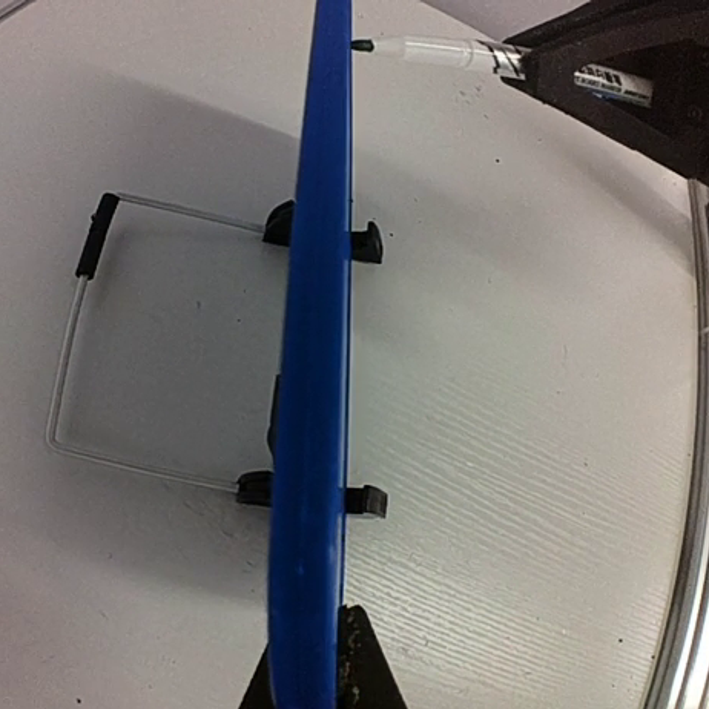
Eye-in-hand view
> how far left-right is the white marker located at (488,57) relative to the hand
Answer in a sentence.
Taken left-right from the claw, the white marker located at (488,57) is located 4.6 centimeters right.
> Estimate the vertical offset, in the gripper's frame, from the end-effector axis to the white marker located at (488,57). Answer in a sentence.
The TCP, moving up or down in the end effector's frame to center on the white marker located at (488,57), needs to go 11.0 centimeters up.
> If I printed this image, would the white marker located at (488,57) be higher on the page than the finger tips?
Yes.
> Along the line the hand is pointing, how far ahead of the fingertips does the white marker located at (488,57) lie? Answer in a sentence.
The forward offset of the white marker located at (488,57) from the gripper's fingertips along the approach axis is 9.4 centimeters.
